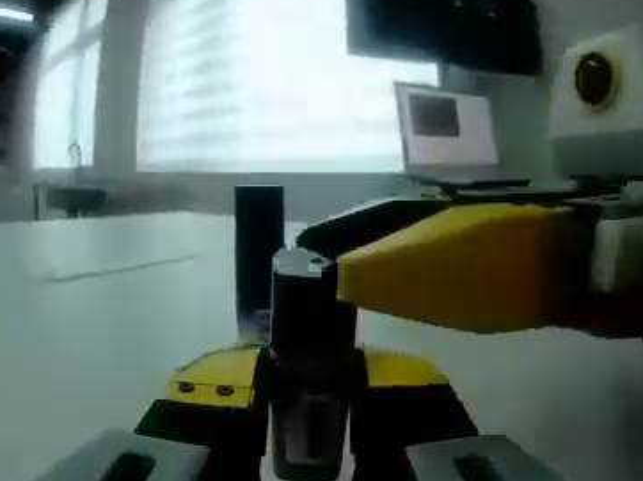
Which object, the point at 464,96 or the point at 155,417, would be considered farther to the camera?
the point at 464,96

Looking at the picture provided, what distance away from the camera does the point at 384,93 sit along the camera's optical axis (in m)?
1.286

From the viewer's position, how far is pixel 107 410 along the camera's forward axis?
0.197m

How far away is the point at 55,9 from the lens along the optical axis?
8.508 feet

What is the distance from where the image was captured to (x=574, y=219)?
8.1cm

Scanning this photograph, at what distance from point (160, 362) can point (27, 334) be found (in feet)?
0.504

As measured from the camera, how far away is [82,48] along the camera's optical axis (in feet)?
7.690

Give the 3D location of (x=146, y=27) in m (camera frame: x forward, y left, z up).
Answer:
(1.918, 1.101, 1.322)

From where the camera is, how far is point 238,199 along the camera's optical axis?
8.58 inches

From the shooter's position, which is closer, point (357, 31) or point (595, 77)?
point (595, 77)

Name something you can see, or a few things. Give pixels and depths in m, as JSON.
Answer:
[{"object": "monitor", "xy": [439, 2], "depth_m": 0.850}, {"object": "dark cosmetic bottle", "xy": [306, 435], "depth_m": 0.104}, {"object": "laptop", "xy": [448, 130], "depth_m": 1.004}]

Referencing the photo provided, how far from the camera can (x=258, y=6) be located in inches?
59.06

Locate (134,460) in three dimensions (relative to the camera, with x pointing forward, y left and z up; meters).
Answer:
(0.057, 0.034, -0.044)

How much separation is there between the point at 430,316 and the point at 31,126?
435.4 centimetres

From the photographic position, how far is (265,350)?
112mm

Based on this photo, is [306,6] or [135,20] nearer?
[306,6]

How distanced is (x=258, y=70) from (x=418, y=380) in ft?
5.524

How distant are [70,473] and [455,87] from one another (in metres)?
1.297
